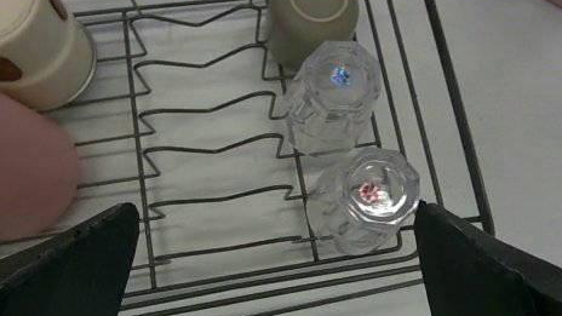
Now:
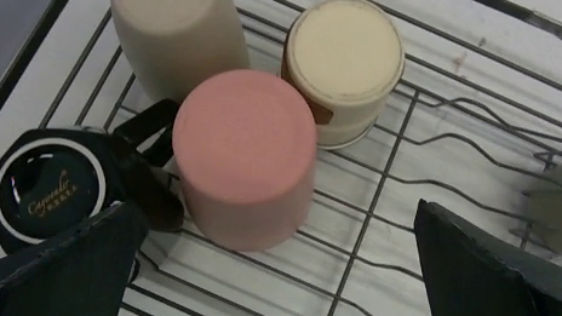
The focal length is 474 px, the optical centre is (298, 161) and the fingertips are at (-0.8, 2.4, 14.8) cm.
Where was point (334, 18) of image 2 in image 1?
out of view
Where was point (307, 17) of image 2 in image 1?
out of view
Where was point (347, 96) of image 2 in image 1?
out of view
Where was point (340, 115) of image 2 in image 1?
[18, 58]
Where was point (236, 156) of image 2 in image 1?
out of view
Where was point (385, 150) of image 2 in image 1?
[125, 78]
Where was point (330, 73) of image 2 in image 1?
out of view
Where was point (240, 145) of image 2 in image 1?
out of view
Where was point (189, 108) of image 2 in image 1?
out of view
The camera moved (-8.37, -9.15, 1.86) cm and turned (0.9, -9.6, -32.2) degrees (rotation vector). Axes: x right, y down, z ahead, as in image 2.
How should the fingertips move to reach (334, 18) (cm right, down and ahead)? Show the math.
Match in image 1: out of view, so can't triangulate
Depth by eye ≈ 25.5 cm
Right of the camera = (x − centre x) × depth ÷ focal length = (334 − 298) × 25.5 ÷ 474 = 1.9 cm
Down from the camera = (y − centre y) × depth ÷ focal length = (18 − 161) × 25.5 ÷ 474 = -7.7 cm
Offset = (right, down, depth) − fingertips = (1.9, -7.7, 25.5) − (-0.8, 2.4, 14.8) = (2.7, -10.1, 10.7) cm
Between the fingers? no
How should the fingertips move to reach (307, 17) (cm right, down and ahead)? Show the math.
Match in image 1: out of view, so can't triangulate
Depth by eye ≈ 25.5 cm
Right of the camera = (x − centre x) × depth ÷ focal length = (307 − 298) × 25.5 ÷ 474 = 0.5 cm
Down from the camera = (y − centre y) × depth ÷ focal length = (17 − 161) × 25.5 ÷ 474 = -7.7 cm
Offset = (right, down, depth) − fingertips = (0.5, -7.7, 25.5) − (-0.8, 2.4, 14.8) = (1.3, -10.1, 10.7) cm
Between the fingers? no
